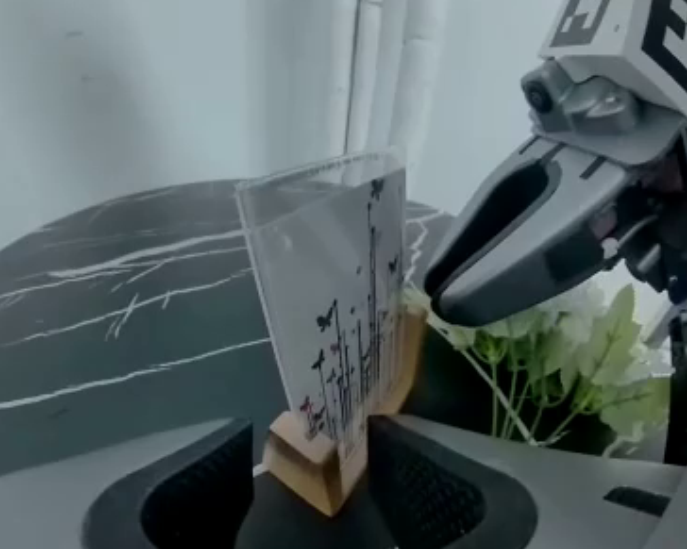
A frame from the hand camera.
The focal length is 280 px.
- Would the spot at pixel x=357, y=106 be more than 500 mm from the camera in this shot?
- Yes
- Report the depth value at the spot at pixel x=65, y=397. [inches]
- About 5.0 in
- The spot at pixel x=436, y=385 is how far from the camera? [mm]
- About 185 mm
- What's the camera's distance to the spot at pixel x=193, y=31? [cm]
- About 45.7 cm
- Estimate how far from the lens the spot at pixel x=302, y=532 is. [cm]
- About 10.5 cm
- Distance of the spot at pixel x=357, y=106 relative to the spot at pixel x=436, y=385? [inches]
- About 25.2 in
